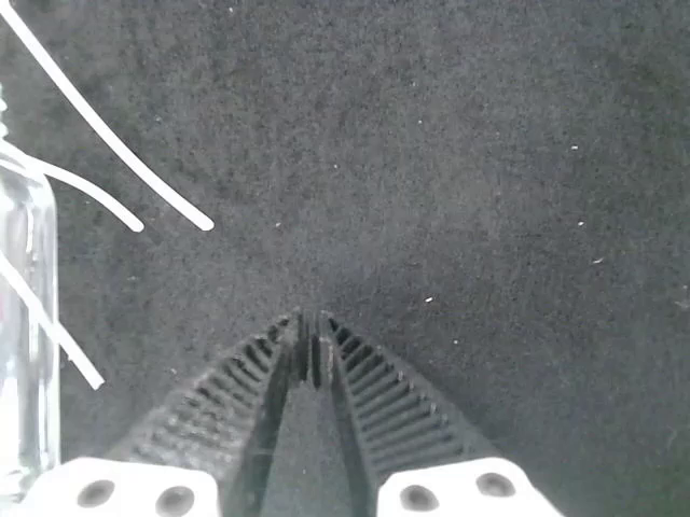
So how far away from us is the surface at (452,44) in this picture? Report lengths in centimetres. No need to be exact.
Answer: 14cm or so.
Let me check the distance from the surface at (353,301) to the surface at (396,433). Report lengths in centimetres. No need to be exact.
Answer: Close to 5cm.
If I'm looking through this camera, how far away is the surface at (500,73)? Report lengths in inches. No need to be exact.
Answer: That's 5in.
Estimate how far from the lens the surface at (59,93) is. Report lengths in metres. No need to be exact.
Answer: 0.14m from the camera.
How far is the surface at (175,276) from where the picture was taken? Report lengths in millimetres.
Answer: Close to 139mm.
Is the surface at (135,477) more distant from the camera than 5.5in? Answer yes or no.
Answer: no
